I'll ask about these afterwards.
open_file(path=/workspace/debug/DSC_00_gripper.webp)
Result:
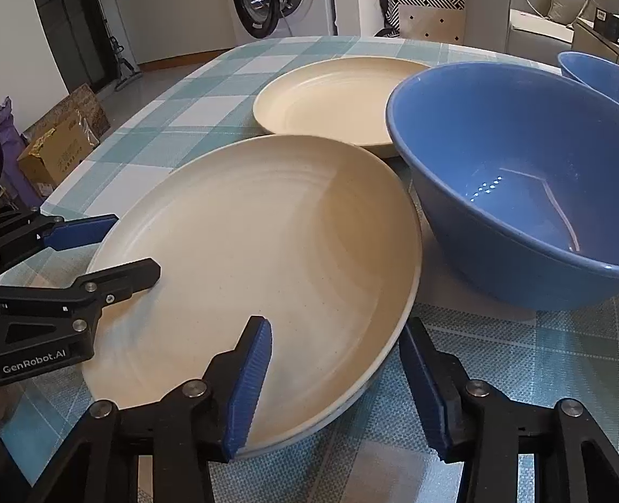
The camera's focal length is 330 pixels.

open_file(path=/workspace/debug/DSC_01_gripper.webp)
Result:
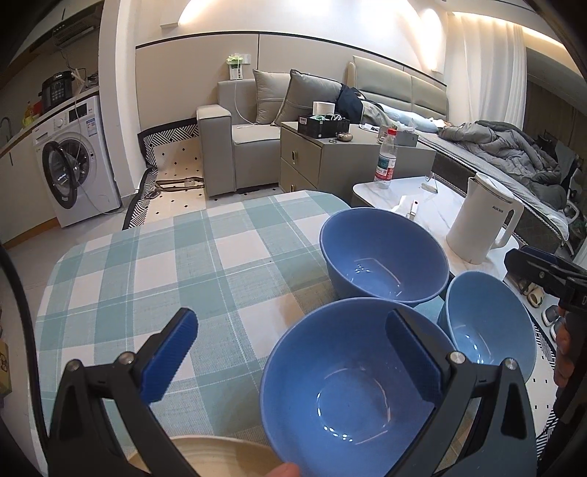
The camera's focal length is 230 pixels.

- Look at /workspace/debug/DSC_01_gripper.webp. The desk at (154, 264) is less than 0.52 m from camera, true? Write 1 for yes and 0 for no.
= 1
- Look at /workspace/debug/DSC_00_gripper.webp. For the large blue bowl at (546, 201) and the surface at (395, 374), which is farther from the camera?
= large blue bowl at (546, 201)
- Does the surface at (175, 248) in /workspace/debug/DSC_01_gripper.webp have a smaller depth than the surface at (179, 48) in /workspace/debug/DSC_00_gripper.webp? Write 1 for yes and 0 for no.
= 1
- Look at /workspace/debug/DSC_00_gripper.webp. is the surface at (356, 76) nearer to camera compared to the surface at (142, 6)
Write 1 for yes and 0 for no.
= 1
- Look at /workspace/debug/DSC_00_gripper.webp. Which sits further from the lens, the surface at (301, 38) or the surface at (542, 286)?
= surface at (301, 38)
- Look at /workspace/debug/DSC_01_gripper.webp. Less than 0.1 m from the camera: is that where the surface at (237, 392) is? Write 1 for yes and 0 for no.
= 0
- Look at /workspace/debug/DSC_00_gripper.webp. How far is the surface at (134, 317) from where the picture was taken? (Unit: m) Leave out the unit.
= 0.17
